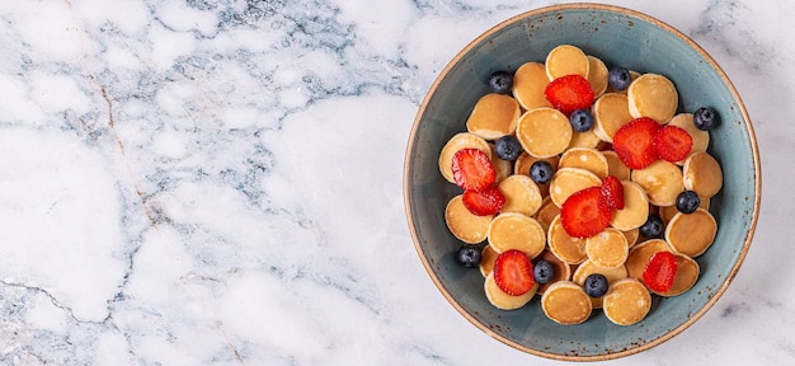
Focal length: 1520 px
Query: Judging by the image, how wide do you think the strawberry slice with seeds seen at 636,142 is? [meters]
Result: 0.026
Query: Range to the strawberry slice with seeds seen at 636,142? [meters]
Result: 0.906
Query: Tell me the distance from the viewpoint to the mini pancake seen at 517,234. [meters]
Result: 0.926
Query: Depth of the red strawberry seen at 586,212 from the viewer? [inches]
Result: 35.8
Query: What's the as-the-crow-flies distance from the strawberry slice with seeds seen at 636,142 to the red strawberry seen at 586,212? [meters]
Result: 0.051
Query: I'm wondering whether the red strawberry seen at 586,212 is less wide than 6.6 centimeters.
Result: Yes
